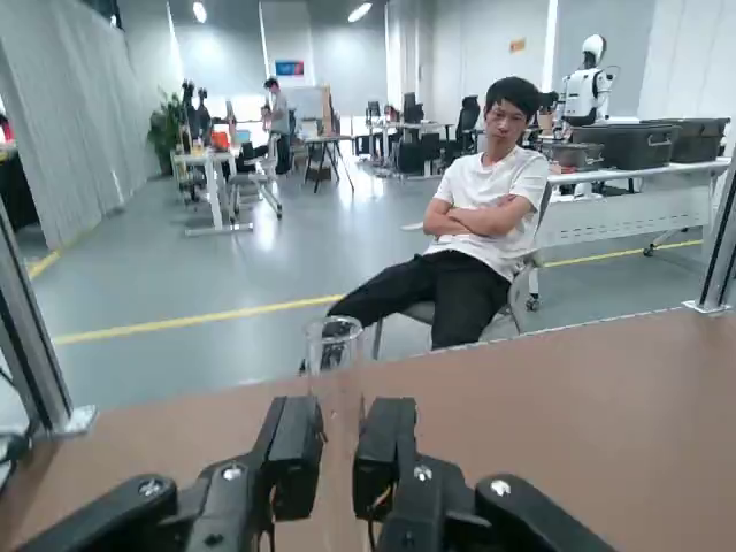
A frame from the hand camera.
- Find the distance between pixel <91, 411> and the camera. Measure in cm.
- 63 cm
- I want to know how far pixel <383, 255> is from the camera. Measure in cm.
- 367 cm
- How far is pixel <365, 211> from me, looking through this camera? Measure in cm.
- 511 cm
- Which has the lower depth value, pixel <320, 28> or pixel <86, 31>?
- Pixel <86, 31>
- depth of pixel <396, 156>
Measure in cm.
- 683 cm
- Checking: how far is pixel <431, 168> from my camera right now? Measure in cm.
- 689 cm
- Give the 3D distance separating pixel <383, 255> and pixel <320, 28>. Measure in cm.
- 459 cm
